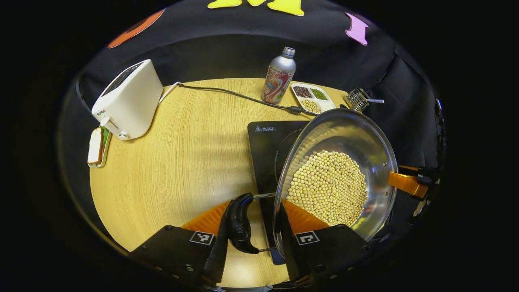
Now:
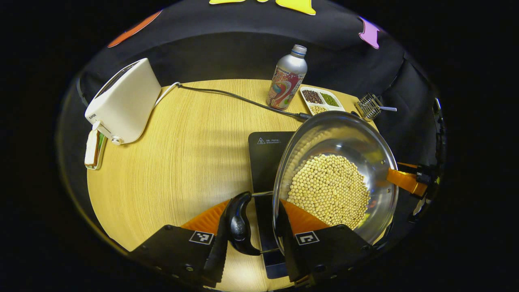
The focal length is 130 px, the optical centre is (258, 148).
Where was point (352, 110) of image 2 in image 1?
[341, 103]
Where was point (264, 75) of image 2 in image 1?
[259, 74]
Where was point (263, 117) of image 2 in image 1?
[259, 111]
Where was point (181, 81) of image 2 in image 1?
[181, 81]
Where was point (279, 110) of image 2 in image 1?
[272, 104]
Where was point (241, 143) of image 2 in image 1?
[240, 133]
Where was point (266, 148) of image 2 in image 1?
[263, 136]
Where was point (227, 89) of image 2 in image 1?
[225, 87]
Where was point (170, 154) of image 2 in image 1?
[177, 145]
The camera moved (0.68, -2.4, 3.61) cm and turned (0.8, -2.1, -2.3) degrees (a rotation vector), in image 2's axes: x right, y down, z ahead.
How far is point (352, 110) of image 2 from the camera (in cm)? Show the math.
In image 1: (341, 103)
Lens distortion: too large to triangulate
Depth by eye ≈ 36.4 cm
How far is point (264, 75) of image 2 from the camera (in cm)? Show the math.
In image 1: (259, 74)
Lens distortion: too large to triangulate
Depth by eye ≈ 38.9 cm
